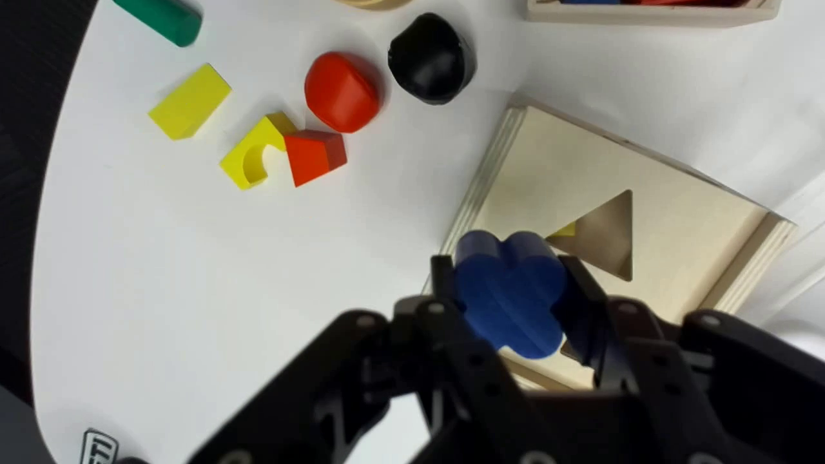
For an arm entering from the right edge of the camera's view, which of the four-lobed blue block near (509, 303) or the yellow wedge near (190, 99) is first in line?
The four-lobed blue block.
If the four-lobed blue block near (509, 303) should be pushed toward the yellow wedge near (190, 99), do the fingers go on its left or right side in the camera image?
Right.
Assuming the yellow wedge near (190, 99) and the four-lobed blue block near (509, 303) were identical in real size, which would cover more pixels, the four-lobed blue block near (509, 303) or the yellow wedge near (190, 99)?
The four-lobed blue block.
Towing the yellow wedge near (190, 99) and the four-lobed blue block near (509, 303) away from the lens together, is the yellow wedge near (190, 99) the trailing one?
No.
